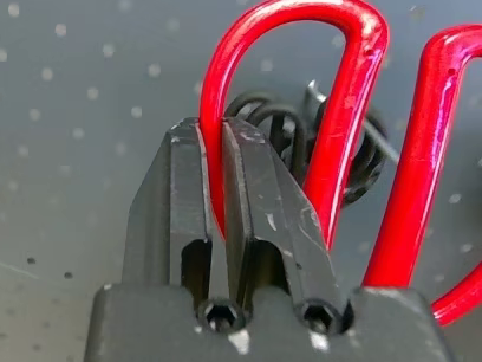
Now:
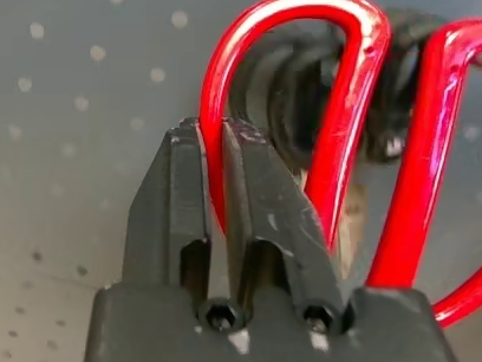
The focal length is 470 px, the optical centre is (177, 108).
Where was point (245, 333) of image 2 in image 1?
on the gripper
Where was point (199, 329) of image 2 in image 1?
on the gripper
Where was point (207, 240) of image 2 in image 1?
on the gripper
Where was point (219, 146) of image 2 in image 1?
on the gripper
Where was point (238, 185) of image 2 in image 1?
on the gripper
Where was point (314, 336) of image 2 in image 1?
on the gripper
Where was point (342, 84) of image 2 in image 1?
on the gripper
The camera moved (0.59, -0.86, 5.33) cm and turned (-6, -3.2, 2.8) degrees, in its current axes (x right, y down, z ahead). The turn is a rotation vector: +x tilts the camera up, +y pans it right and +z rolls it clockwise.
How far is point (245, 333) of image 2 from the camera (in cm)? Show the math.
Match in image 1: it moves with the camera, so can't triangulate
Depth ≈ 5.7 cm
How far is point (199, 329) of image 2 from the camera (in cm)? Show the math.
Match in image 1: it moves with the camera, so can't triangulate
Depth ≈ 5.8 cm
